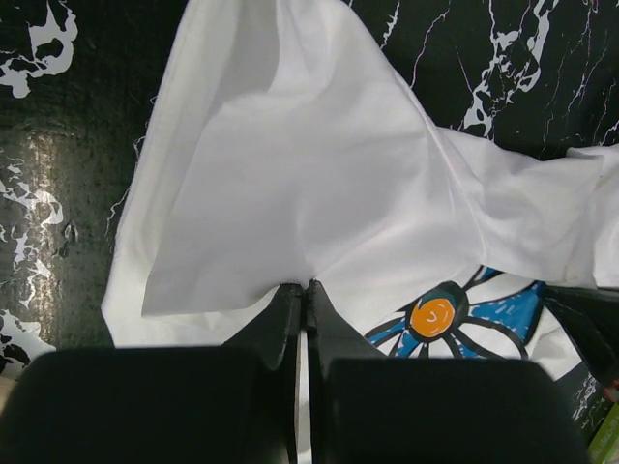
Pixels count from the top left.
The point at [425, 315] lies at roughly 12.2 in from the camera.
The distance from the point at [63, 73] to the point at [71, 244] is 3.1 in.
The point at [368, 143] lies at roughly 7.7 in from the camera.
